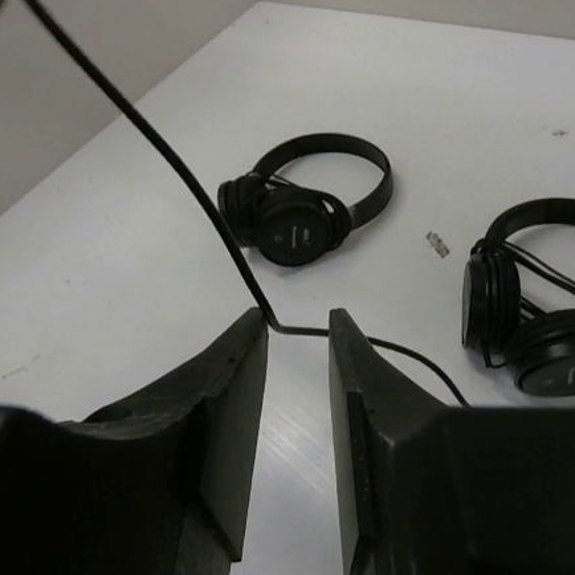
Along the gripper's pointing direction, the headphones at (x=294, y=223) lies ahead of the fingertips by 22.6cm.
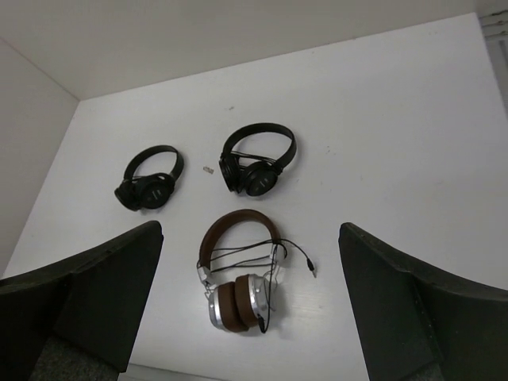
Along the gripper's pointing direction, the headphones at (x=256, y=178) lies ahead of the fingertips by 28.8cm.
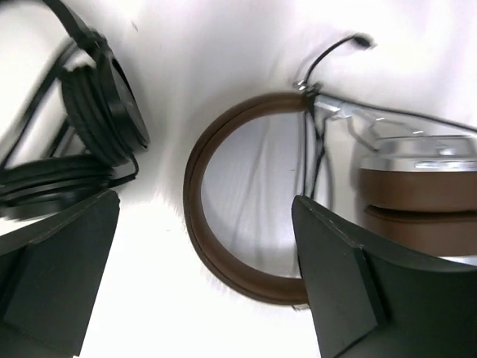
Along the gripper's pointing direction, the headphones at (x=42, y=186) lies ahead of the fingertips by 2.2cm.
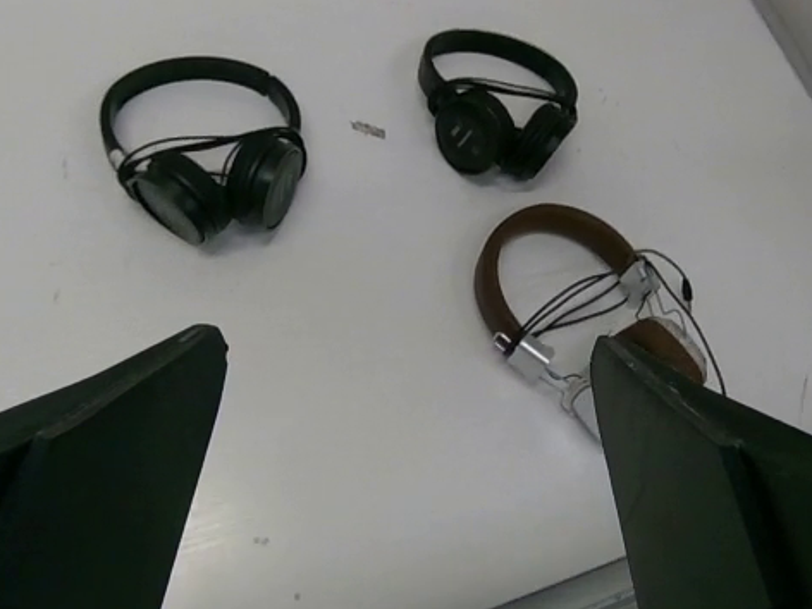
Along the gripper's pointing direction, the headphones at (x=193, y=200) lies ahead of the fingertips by 23.3cm.
